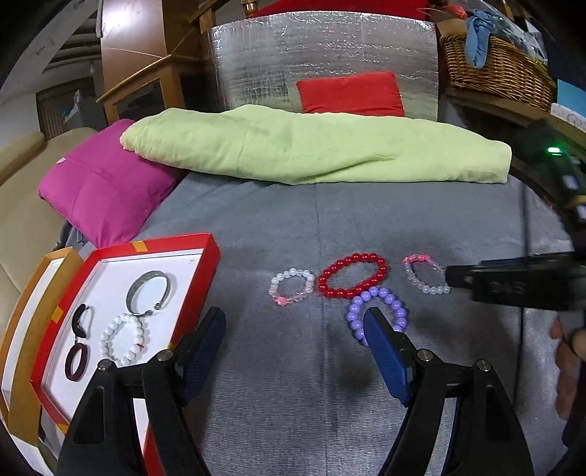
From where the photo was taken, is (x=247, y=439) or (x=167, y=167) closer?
(x=247, y=439)

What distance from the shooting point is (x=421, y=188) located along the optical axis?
1.124 ft

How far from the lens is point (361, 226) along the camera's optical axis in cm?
27.6

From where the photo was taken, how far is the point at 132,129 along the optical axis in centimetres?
33.9

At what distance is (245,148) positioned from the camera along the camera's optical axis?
35.8 cm

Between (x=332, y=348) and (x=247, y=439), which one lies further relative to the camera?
(x=332, y=348)

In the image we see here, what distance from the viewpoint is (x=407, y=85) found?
2.162ft

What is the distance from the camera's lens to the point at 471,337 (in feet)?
0.454

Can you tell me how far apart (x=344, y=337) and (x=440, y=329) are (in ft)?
0.281

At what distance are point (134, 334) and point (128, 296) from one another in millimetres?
60

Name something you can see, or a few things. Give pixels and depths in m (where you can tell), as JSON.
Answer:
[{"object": "red-rimmed tray", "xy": [154, 245], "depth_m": 0.253}, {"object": "folded green blanket", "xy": [311, 146], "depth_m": 0.372}, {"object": "orange box", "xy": [22, 322]}, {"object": "beige sofa", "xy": [22, 204]}, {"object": "magenta pillow", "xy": [99, 186]}, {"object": "white bead bracelet", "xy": [125, 339]}]

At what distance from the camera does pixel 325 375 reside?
0.146 m

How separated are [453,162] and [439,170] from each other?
47 millimetres

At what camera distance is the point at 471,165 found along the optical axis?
0.331m

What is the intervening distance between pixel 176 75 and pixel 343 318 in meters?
0.952

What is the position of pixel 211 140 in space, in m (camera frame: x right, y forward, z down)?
(-0.146, 0.350, -0.200)

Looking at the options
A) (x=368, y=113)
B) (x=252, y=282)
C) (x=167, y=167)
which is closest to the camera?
(x=252, y=282)

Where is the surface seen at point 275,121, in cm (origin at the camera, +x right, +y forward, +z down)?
(-3.8, 44.2, -29.1)
